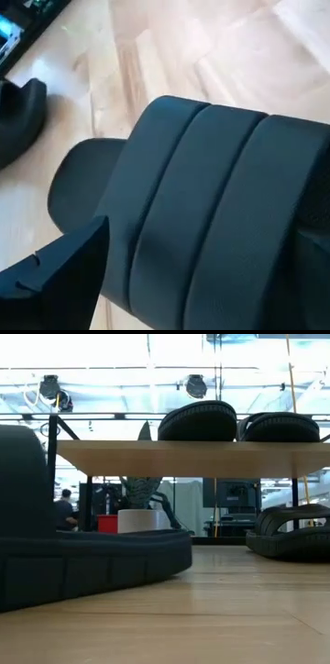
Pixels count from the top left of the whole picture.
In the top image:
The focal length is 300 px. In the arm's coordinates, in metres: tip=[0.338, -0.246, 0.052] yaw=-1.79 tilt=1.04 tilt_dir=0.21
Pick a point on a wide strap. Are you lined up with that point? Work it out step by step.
Wide strap: at (221, 186)
Spot straight below the gripper: (186, 223)
Gap right in the picture: about 0.015 m
Gap up in the picture: about 0.010 m
Picture right, in the arm's axes = (cos(yaw), sin(yaw)) = (cos(-1.79), sin(-1.79)) = (-0.217, -0.976)
Picture up, in the arm's axes = (-sin(yaw), cos(yaw)) = (0.976, -0.217)
Move = gap right * picture right + gap up * picture up = 0.015 * (-0.217, -0.976) + 0.010 * (0.976, -0.217) = (0.007, -0.017) m
Target = tip + move = (0.338, -0.246) + (0.007, -0.017) = (0.345, -0.263) m
Distance to move = sqrt(0.007^2 + (-0.017)^2) = 0.018 m
Lined up (within 0.02 m)? 0.018 < 0.02, so yes
